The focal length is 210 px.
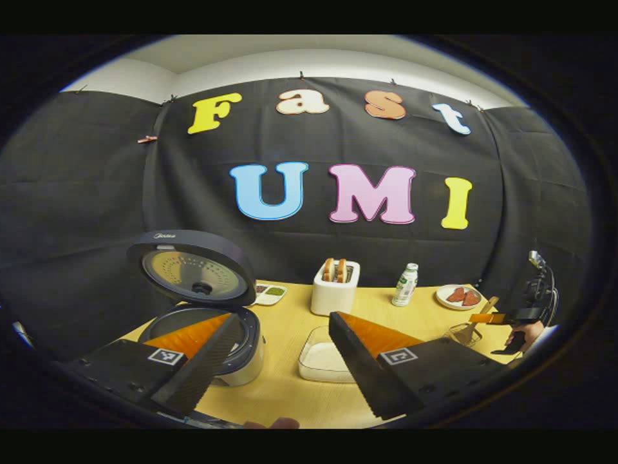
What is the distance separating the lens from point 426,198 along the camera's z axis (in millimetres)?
785

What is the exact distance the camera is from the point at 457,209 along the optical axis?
769 millimetres

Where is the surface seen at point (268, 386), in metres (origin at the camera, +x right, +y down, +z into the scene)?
(-0.073, 0.370, 0.310)

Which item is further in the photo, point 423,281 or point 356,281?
point 423,281

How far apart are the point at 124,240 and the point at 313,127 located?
109.7cm

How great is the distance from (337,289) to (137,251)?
52.2cm

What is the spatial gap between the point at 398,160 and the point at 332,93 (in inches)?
17.70

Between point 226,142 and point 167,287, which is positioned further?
point 226,142

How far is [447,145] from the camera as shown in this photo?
0.713m

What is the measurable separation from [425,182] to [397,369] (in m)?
0.911

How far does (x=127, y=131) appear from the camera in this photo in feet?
2.015

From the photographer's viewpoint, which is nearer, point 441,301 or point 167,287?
point 167,287

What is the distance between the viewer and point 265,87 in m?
0.734

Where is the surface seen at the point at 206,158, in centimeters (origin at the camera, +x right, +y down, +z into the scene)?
(-47.4, -39.8, 82.4)

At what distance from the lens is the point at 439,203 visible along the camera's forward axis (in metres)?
0.780

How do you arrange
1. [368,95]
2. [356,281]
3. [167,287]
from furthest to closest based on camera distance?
[368,95] > [356,281] > [167,287]

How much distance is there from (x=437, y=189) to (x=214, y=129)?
1.076 m

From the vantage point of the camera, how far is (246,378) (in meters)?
0.283

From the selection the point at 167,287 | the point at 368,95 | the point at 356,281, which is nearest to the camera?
the point at 167,287

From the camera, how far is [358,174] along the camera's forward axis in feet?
2.631

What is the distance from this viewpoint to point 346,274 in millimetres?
670

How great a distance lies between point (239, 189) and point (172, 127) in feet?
1.967

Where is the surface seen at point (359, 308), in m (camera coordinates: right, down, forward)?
(0.187, 0.307, 0.675)
